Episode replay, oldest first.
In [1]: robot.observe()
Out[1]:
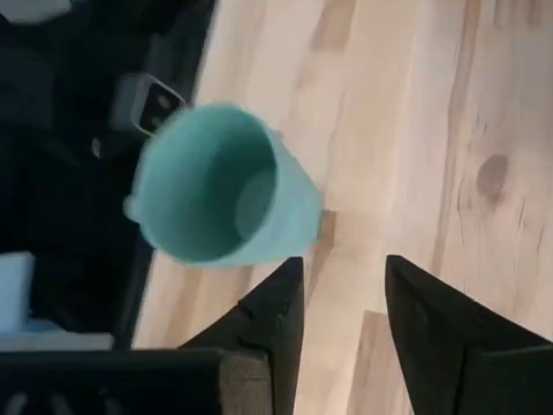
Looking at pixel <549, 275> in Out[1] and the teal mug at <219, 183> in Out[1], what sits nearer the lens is pixel <549, 275> in Out[1].
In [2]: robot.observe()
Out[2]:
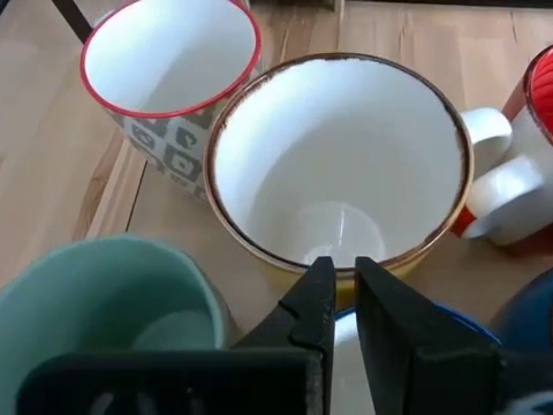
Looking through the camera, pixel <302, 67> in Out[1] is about 0.305 m away.
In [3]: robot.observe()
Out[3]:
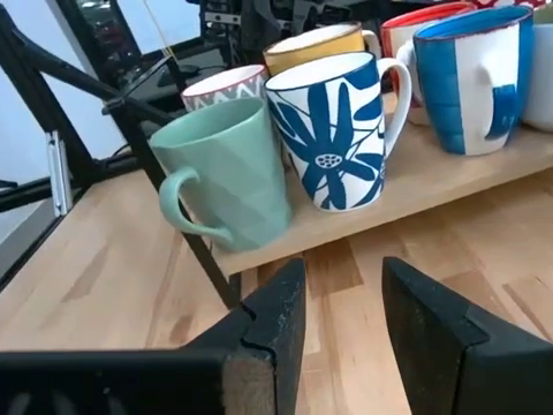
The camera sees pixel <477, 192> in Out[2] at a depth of 0.155 m.
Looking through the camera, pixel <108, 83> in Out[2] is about 0.186 m away.
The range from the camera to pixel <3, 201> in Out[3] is 0.748 m.
